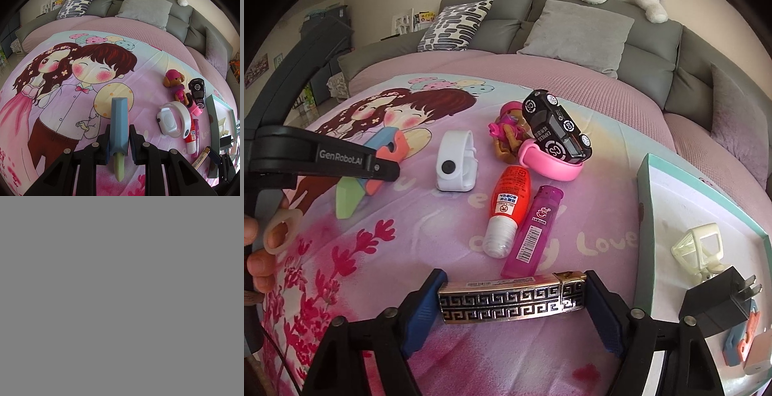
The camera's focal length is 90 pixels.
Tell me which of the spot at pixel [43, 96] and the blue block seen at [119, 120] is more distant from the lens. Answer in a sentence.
The spot at pixel [43, 96] is the more distant one.

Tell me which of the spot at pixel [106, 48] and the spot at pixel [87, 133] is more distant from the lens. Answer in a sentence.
The spot at pixel [106, 48] is the more distant one.

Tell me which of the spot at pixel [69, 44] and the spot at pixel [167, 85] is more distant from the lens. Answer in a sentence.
The spot at pixel [69, 44] is the more distant one.

